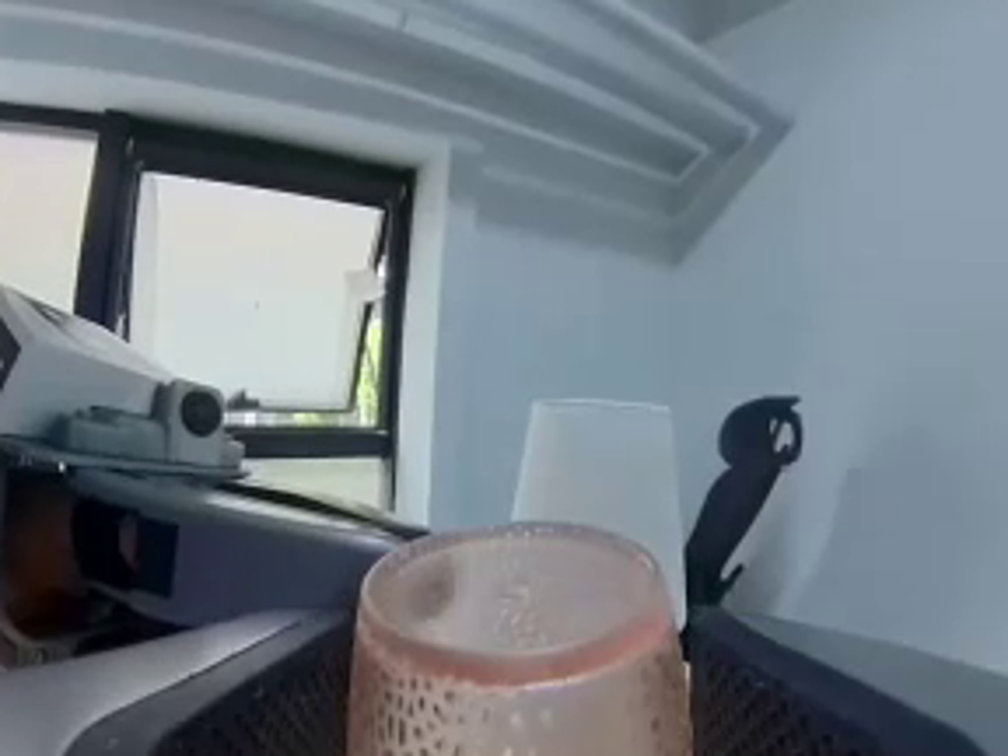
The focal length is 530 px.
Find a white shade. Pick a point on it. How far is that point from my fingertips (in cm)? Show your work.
Where the fingertips would meet: pixel (480, 604), depth ≈ 10.7 cm
White shade: pixel (600, 460), depth ≈ 36.8 cm
Forward = object depth − fingertip depth = 36.8 − 10.7 = 26.1 cm
Right of the fingertips ≈ 6.8 cm
Down from the fingertips ≈ 2.2 cm
Total distance = √(forward² + right² + down²) = √(26.1² + 6.8² + 2.2²) = 27.1 cm
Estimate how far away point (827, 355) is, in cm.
149.2
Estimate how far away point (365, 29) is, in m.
1.301
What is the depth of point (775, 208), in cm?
168.6
